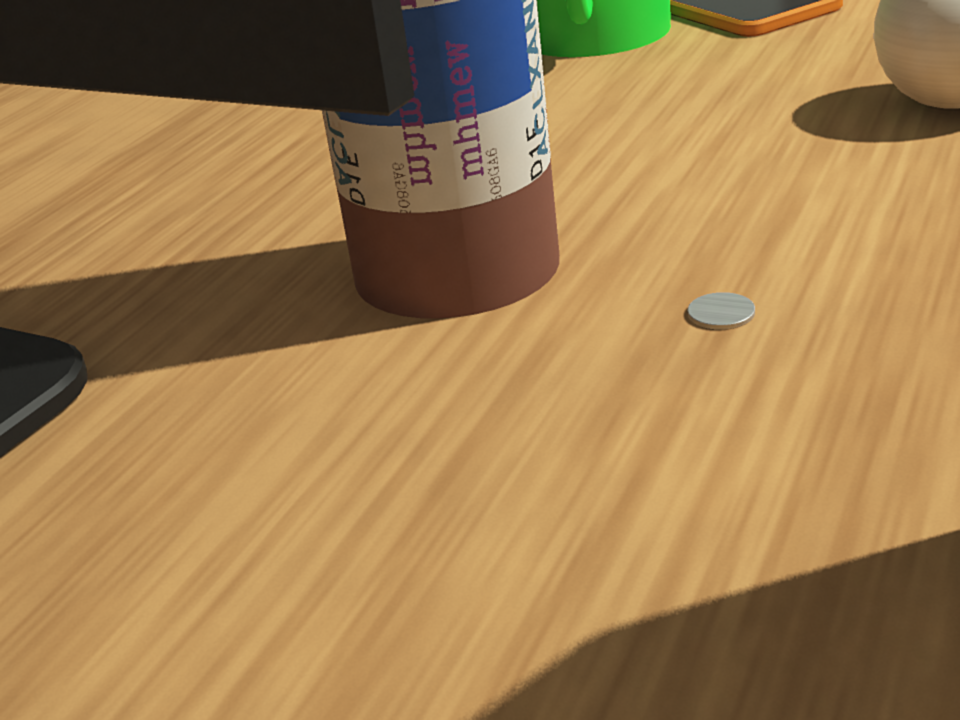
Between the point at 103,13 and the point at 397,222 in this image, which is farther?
the point at 397,222

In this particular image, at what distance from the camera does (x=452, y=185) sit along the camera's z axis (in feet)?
1.349

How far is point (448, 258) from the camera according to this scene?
16.70 inches

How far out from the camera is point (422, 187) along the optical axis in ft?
1.350

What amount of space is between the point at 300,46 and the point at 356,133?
203mm

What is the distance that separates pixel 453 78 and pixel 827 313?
0.141 metres

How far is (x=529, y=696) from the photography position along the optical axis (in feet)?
0.928

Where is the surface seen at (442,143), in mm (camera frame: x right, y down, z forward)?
(-12, -69, 404)

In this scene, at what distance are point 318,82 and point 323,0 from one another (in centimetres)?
1.4

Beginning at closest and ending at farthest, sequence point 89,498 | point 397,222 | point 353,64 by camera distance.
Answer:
point 353,64
point 89,498
point 397,222

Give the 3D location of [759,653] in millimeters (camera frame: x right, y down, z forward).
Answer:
(63, 66, 286)

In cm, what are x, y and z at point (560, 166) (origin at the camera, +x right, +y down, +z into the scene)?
(3.4, -8.2, 53.8)

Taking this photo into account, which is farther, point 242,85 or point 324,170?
point 324,170

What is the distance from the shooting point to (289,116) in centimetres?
63.2

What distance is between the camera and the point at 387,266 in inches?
17.05

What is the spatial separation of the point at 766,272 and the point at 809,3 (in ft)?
0.934

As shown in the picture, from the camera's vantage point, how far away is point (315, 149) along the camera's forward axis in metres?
0.589

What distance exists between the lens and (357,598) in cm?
31.8

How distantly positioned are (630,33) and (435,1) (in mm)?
294

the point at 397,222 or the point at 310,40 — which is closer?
the point at 310,40

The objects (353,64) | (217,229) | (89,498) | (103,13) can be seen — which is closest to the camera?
(353,64)

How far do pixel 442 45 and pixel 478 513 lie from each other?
0.145 metres

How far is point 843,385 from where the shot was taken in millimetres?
373
